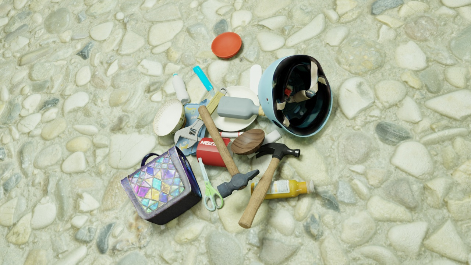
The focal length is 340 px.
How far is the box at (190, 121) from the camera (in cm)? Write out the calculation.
Opposite edges: (204, 99), (186, 156)
Actual span across the line of sight ≈ 21.2 cm
Apparent span = √((204 − 186)² + (156 − 99)²) = 60 px
Distance from the camera = focal length × actual span ÷ apparent span = 340 × 21.2 ÷ 60 = 120.1 cm
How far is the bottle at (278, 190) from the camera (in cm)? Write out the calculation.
Opposite edges: (250, 191), (314, 186)
Actual span across the line of sight ≈ 19.0 cm
Apparent span = √((314 − 250)² + (191 − 186)²) = 64 px
Distance from the camera = focal length × actual span ÷ apparent span = 340 × 19.0 ÷ 64 = 100.9 cm
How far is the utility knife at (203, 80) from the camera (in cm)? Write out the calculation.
Opposite edges: (194, 66), (214, 94)
Actual span across the line of sight ≈ 13.1 cm
Apparent span = √((214 − 194)² + (94 − 66)²) = 34 px
Distance from the camera = focal length × actual span ÷ apparent span = 340 × 13.1 ÷ 34 = 131.0 cm
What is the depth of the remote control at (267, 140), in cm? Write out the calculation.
Opposite edges: (246, 155), (279, 133)
Actual span across the line of sight ≈ 13.1 cm
Apparent span = √((279 − 246)² + (155 − 133)²) = 40 px
Distance from the camera = focal length × actual span ÷ apparent span = 340 × 13.1 ÷ 40 = 111.3 cm
